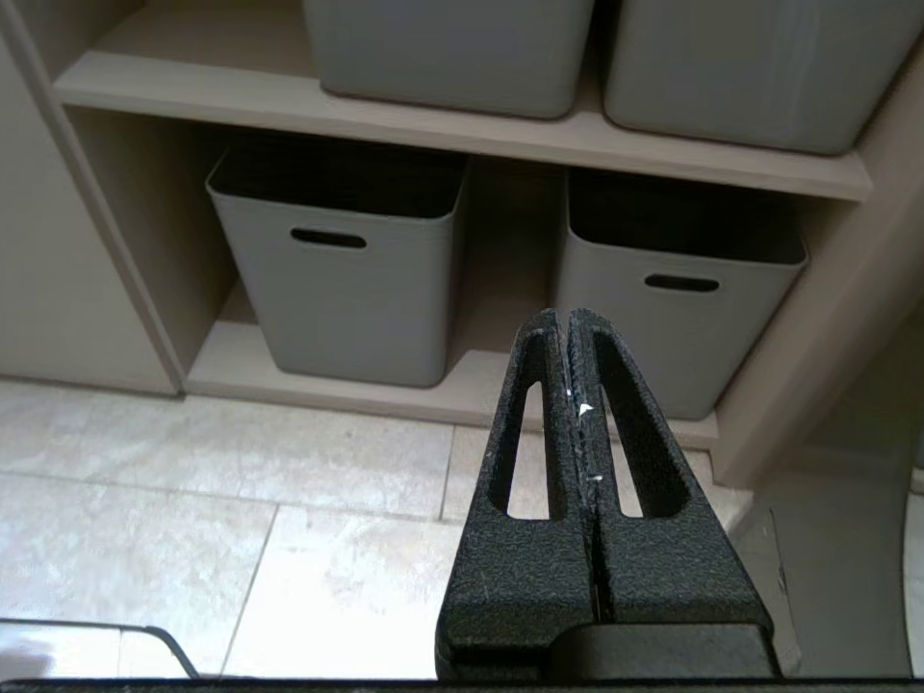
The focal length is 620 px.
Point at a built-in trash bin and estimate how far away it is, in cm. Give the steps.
Location: (354, 224)
Edges: (231, 246), (454, 272)
Size in pixels = √((454 − 231)² + (272 − 246)²) = 225 px
Real size ≈ 23.9 cm
Depth = focal length × real size / size in pixels = 620 × 23.9 / 225 = 65.9 cm
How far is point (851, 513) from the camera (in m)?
0.56
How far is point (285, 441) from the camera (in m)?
0.82
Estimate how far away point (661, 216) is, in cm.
84.4
